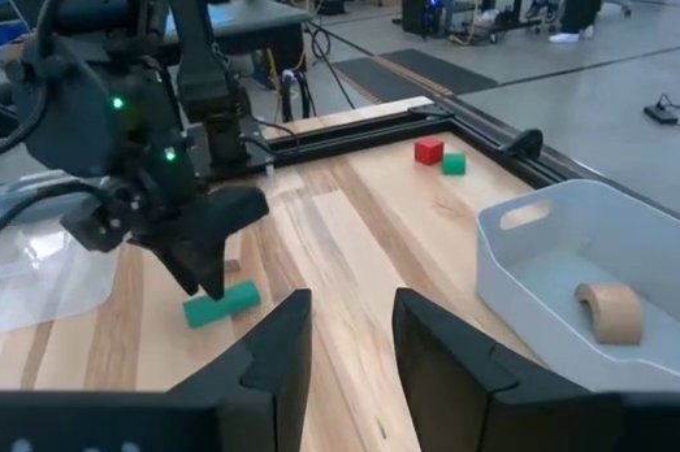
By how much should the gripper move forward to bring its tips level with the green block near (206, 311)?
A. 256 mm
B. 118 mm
A. 256 mm
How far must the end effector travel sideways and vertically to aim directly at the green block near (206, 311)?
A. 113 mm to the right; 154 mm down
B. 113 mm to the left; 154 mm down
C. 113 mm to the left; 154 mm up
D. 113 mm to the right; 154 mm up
B. 113 mm to the left; 154 mm down
